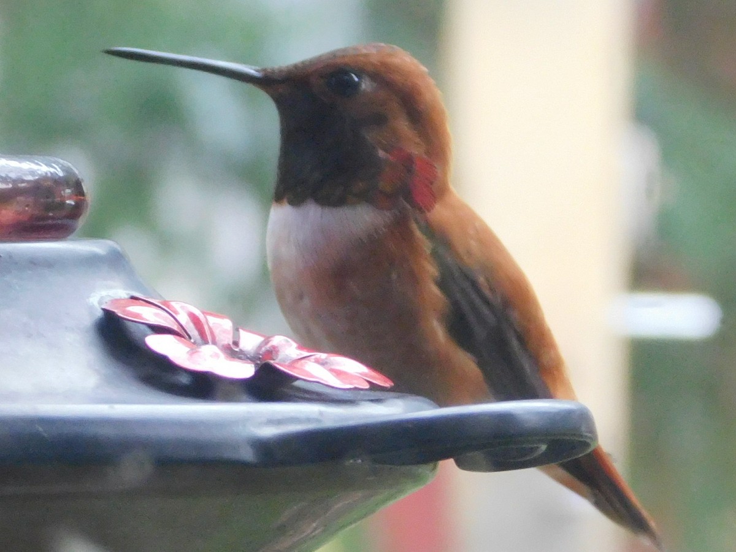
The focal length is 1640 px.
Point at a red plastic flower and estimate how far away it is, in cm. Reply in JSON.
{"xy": [235, 346], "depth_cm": 16.7}
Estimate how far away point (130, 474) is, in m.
0.14
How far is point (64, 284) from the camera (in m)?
0.16
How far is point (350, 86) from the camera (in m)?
0.22
